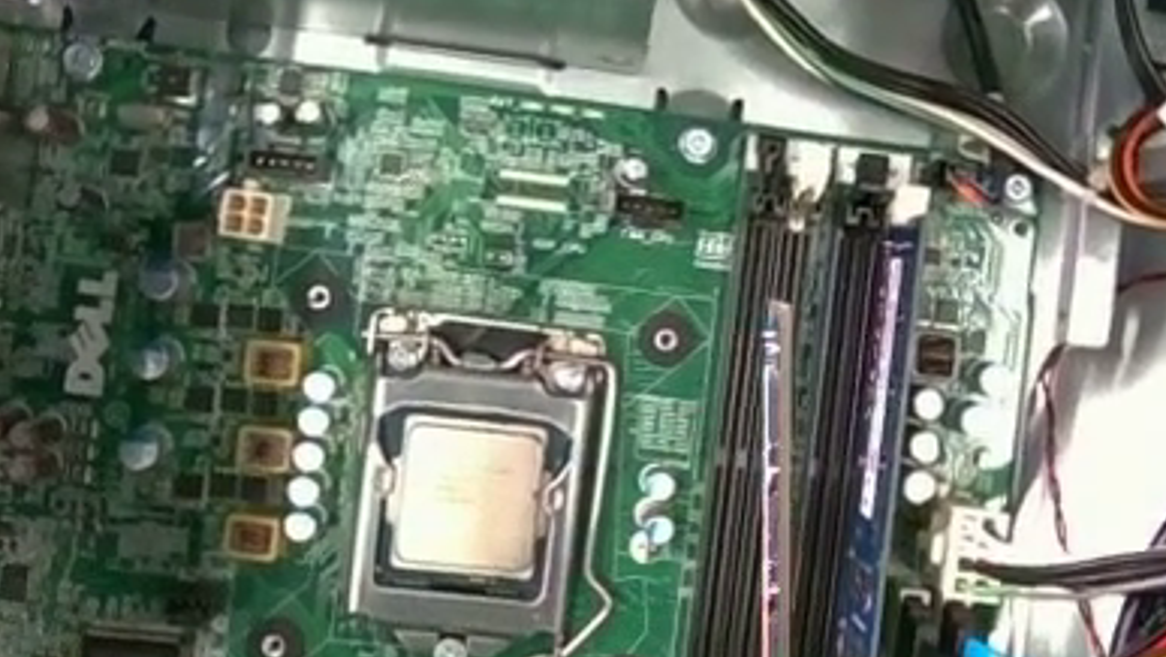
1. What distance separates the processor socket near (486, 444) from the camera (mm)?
253
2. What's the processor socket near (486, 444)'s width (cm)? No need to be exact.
5
